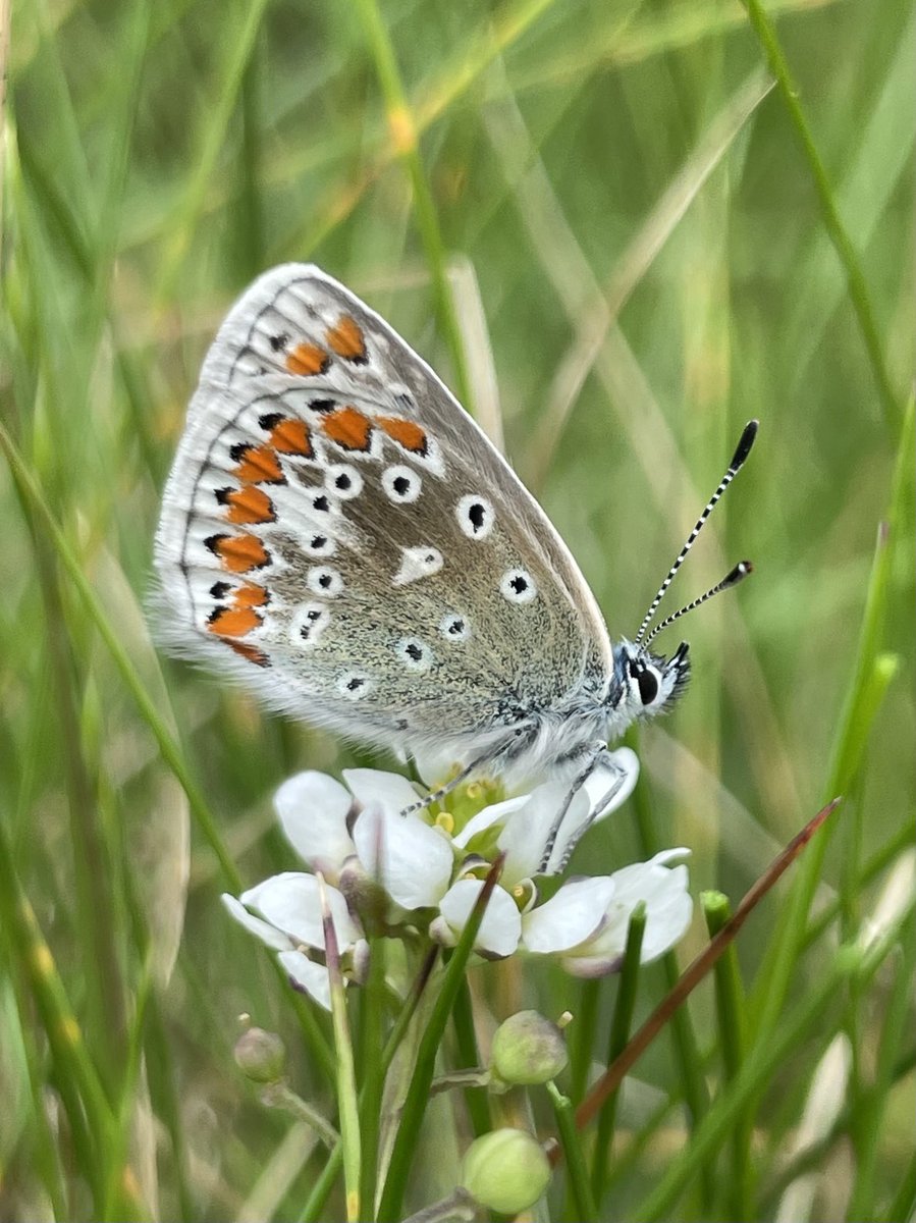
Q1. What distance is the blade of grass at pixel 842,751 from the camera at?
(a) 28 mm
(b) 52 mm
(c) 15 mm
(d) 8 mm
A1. (b) 52 mm

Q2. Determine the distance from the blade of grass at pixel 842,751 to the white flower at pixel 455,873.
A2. 11 mm.

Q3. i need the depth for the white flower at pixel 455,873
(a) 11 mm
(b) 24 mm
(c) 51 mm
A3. (c) 51 mm

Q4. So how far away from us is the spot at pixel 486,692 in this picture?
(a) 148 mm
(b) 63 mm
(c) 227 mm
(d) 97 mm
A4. (b) 63 mm

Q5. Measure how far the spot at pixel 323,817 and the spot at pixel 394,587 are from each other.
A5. 11 mm.

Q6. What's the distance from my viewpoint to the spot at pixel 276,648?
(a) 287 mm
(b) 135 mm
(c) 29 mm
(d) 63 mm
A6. (d) 63 mm

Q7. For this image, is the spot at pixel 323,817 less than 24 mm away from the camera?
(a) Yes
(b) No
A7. (b) No

